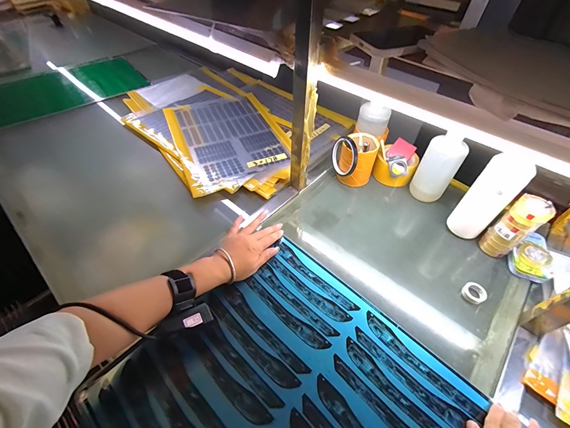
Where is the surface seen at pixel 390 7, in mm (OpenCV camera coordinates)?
(213, -414, 542)

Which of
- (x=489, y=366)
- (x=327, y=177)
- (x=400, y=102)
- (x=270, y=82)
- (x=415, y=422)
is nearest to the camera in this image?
(x=415, y=422)

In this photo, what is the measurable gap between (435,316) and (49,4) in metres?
1.70

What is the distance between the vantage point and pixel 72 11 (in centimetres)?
119.3

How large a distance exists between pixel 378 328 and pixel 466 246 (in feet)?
0.95

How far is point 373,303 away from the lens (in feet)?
1.59

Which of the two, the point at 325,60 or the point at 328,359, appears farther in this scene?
the point at 325,60

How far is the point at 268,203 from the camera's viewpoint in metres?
0.61

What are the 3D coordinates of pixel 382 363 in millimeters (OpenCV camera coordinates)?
(150, 230, 415)

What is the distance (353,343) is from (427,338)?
0.12 meters

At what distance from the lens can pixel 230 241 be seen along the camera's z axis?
0.51m

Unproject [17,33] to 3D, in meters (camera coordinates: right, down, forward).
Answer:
(-1.056, -0.710, 1.062)

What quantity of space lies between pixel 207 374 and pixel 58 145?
73.4cm

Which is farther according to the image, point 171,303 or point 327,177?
point 327,177

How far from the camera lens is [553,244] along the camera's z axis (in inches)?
22.87

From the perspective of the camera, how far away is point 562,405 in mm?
376

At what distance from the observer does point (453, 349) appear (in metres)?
0.43

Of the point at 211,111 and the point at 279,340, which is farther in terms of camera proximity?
the point at 211,111

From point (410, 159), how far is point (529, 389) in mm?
472

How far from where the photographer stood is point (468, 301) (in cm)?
48.1

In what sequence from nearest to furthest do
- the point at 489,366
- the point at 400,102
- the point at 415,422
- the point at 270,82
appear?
the point at 415,422 → the point at 489,366 → the point at 400,102 → the point at 270,82

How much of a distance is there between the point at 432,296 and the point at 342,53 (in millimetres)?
470

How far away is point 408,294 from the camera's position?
49.5 centimetres
